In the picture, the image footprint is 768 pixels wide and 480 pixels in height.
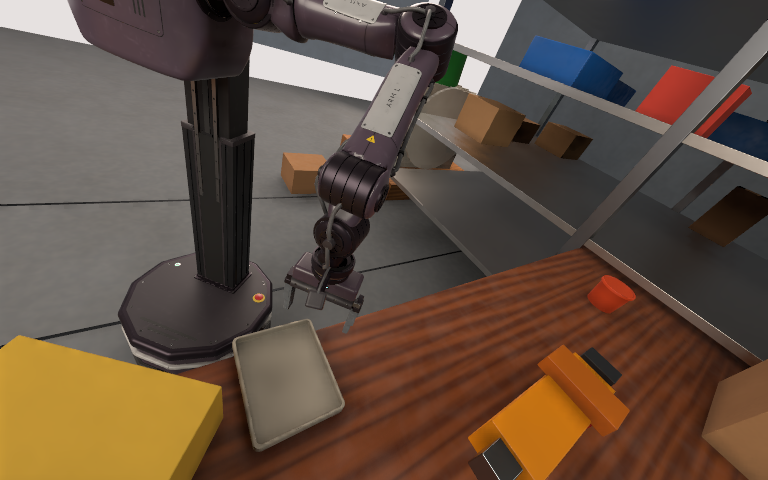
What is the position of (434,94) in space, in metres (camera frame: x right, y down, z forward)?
(0.474, -1.366, 2.670)

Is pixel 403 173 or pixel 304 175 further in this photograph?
pixel 403 173

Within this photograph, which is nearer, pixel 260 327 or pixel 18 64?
pixel 260 327

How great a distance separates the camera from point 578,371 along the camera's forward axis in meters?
0.468

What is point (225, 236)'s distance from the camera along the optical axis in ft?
3.365

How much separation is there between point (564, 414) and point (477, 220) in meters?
1.885

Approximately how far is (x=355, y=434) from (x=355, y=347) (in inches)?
5.94

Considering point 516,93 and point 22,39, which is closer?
point 22,39

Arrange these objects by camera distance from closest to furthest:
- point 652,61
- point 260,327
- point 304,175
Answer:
point 260,327
point 304,175
point 652,61

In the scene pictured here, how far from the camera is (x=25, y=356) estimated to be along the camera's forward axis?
322 millimetres

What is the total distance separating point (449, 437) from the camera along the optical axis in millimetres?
495

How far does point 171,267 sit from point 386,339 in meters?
1.072

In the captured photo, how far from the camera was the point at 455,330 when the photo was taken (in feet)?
2.258

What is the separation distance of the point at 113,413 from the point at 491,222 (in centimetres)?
228.7

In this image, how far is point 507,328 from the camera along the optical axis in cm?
75.0

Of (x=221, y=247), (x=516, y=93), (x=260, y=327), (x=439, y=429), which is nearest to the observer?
(x=439, y=429)

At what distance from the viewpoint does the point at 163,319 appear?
1.022 m

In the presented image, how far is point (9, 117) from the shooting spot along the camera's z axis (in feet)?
6.529

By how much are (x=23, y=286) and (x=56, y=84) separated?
2.474 meters

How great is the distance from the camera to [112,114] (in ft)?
7.970

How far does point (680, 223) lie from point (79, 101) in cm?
491.1

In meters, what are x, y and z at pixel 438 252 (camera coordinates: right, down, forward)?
(0.454, 0.104, 2.366)

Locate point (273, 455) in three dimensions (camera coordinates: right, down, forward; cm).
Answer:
(-15.6, 30.5, 40.2)
